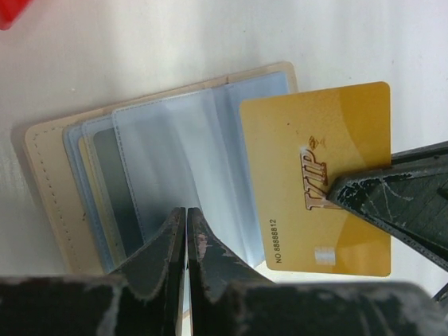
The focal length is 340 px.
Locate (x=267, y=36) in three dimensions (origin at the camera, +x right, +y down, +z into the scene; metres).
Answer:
(0.024, -0.075, 0.199)

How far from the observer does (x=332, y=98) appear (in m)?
0.129

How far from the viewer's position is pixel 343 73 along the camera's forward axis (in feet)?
0.841

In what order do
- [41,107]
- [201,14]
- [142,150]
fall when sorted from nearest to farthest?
[41,107], [142,150], [201,14]

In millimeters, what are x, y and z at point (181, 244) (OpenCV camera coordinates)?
(-13, 23, 104)

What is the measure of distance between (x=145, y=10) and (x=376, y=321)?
0.147 m

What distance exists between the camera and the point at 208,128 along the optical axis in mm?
163

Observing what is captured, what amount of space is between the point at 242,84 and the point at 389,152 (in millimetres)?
81

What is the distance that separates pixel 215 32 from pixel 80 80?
2.98 inches

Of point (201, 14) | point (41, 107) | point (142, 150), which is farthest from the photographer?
point (201, 14)

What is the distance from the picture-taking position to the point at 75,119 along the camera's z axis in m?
0.124

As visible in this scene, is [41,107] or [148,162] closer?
[41,107]

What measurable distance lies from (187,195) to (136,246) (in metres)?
0.033

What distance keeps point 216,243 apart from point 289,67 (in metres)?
0.147

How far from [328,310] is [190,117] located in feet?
0.433

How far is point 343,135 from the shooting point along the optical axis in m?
0.133

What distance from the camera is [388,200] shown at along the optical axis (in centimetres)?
13.3

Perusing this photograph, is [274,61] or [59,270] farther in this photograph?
[274,61]

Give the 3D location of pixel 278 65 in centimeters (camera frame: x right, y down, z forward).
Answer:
(3.2, -6.0, 20.6)

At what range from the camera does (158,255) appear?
0.089m

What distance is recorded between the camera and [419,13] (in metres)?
0.347

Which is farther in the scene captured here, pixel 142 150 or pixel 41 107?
pixel 142 150

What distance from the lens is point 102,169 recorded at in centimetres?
12.8
